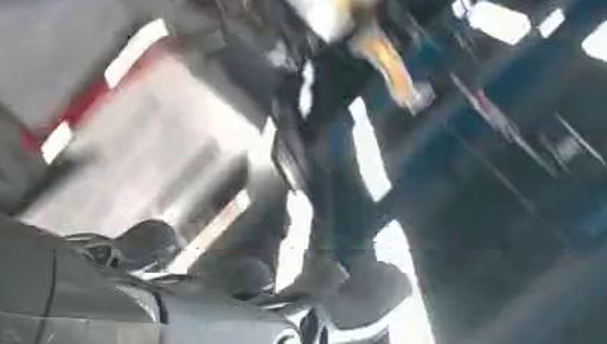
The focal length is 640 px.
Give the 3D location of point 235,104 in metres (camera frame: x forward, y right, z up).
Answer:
(6.303, -0.682, 0.673)

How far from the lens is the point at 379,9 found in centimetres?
207.2

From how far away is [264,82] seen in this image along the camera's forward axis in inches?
249.36

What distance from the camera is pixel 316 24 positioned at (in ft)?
6.656

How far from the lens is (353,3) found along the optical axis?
6.579ft

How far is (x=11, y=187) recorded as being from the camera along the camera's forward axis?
1.222 meters

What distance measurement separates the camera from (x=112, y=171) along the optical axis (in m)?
6.152

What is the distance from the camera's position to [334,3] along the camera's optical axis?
198.3cm

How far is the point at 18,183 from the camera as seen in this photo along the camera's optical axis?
123.7cm

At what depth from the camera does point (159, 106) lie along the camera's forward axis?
6.194 m
